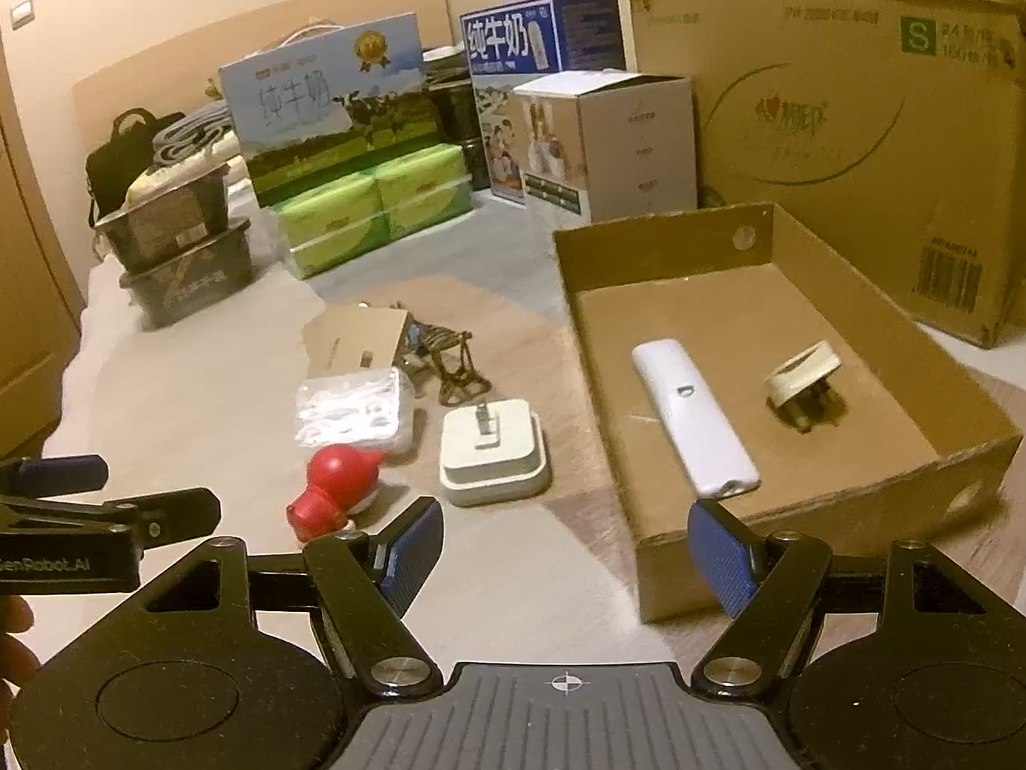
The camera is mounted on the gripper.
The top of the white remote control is 2cm above the tabletop.
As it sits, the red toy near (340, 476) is 4cm tall.
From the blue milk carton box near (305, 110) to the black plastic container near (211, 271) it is 24cm.
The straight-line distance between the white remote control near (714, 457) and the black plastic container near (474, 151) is 64cm.
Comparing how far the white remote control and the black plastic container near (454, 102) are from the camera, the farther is the black plastic container.
